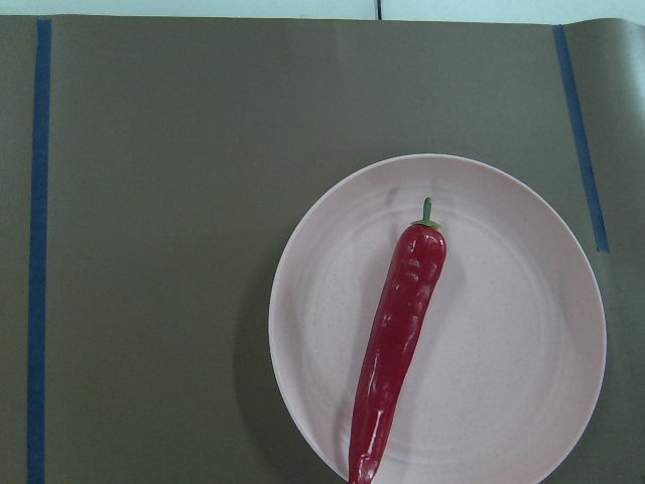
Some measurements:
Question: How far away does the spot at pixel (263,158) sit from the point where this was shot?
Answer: Approx. 33.5 cm

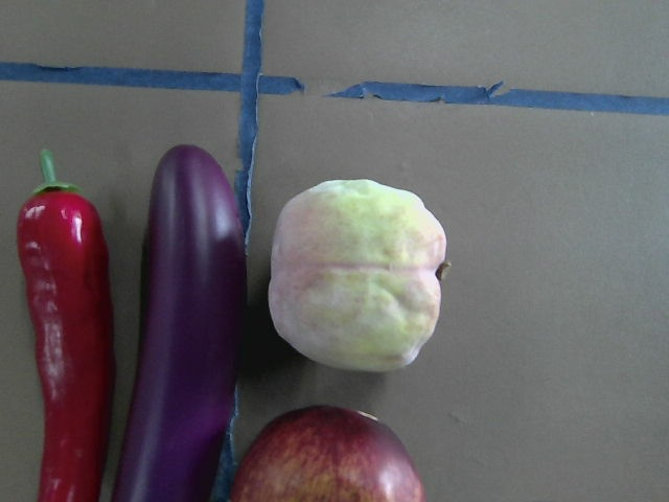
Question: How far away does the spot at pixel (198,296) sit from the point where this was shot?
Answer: Approx. 20.0 cm

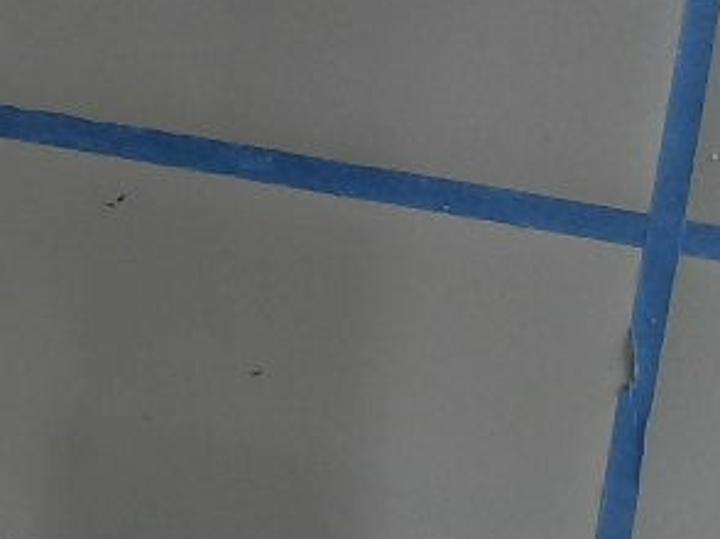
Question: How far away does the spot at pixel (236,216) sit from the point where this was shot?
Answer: Approx. 33.5 cm

